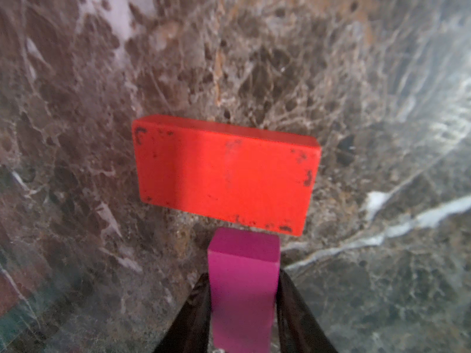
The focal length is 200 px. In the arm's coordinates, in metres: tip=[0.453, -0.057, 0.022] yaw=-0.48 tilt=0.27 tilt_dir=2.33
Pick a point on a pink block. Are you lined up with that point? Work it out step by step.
Pink block: pixel (243, 254)
Going straight down, the gripper lands at: (243, 283)
Offset right in the image ~ 0.003 m
Offset up in the image ~ 0.025 m
Image right, in the arm's axes = (cos(yaw), sin(yaw)) = (cos(-0.48), sin(-0.48)) = (0.887, -0.462)
Image up, in the arm's axes = (-sin(yaw), cos(yaw)) = (0.462, 0.887)
Move = offset right * image right + offset up * image up = 0.003 * (0.887, -0.462) + 0.025 * (0.462, 0.887) = (0.014, 0.021) m
New position = tip + move = (0.453, -0.057) + (0.014, 0.021) = (0.467, -0.036) m
Length of the move = sqrt(0.014**2 + 0.021**2) = 0.025 m
Lined up (within 0.02 m)? 0.025 >= 0.02, so no
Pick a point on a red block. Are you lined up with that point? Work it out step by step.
Red block: pixel (225, 172)
Going straight down, the gripper lands at: (243, 283)
Offset right in the image ~ -0.003 m
Offset up in the image ~ 0.058 m
Image right, in the arm's axes = (cos(yaw), sin(yaw)) = (cos(-0.48), sin(-0.48)) = (0.887, -0.462)
Image up, in the arm's axes = (-sin(yaw), cos(yaw)) = (0.462, 0.887)
Move = offset right * image right + offset up * image up = -0.003 * (0.887, -0.462) + 0.058 * (0.462, 0.887) = (0.024, 0.053) m
New position = tip + move = (0.453, -0.057) + (0.024, 0.053) = (0.477, -0.004) m
Length of the move = sqrt(0.024**2 + 0.053**2) = 0.058 m
Lined up (within 0.02 m)? 0.058 >= 0.02, so no
